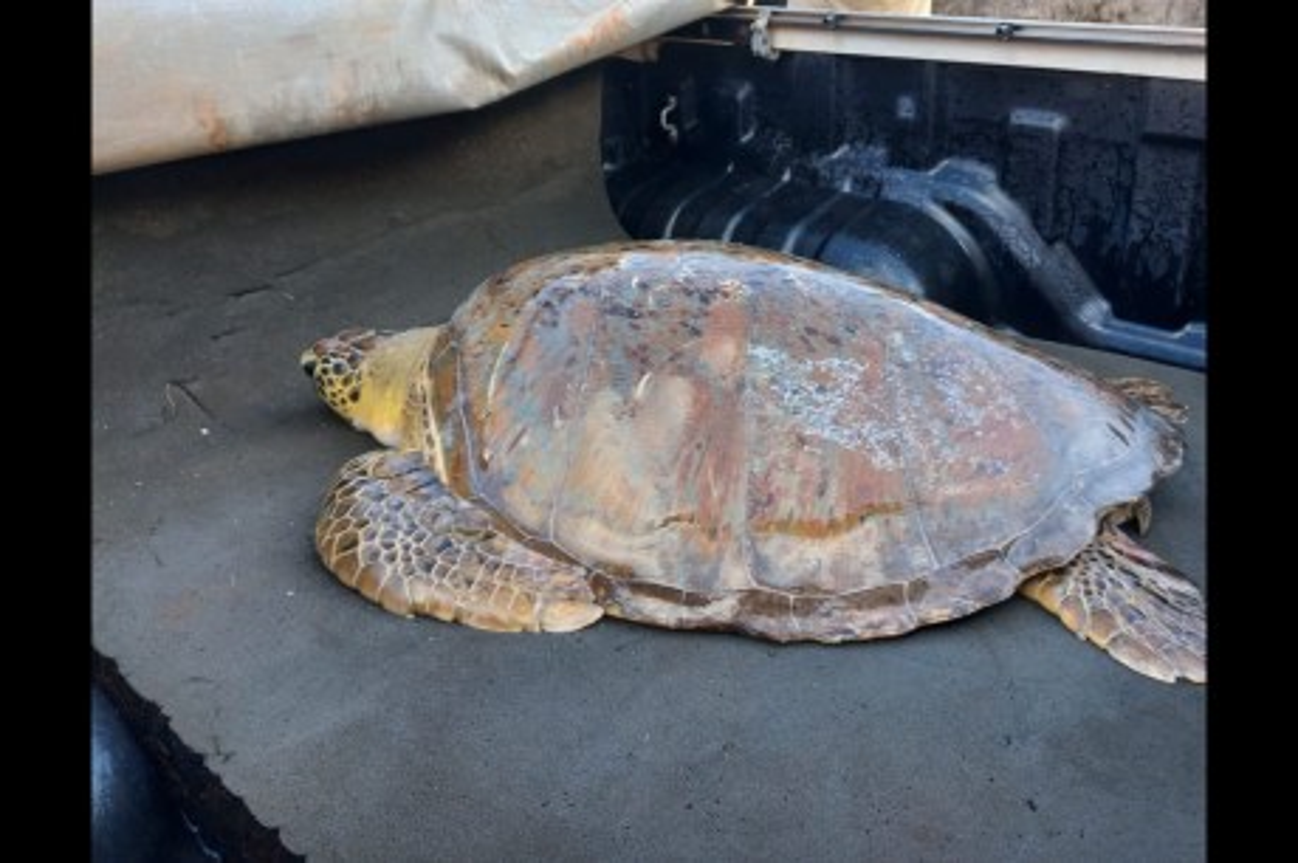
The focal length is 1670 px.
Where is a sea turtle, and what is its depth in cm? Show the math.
Location: (743, 463)
Edges: (320, 387), (1141, 497)
Size in pixels = sqrt((1141 - 320)^2 + (497 - 387)^2) = 828 px
True size: about 103.0 cm
Depth = focal length * true size / size in pixels = 1670 * 103.0 / 828 = 207.7 cm
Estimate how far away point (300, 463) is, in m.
2.456
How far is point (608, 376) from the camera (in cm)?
213.3
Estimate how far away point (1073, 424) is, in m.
2.094
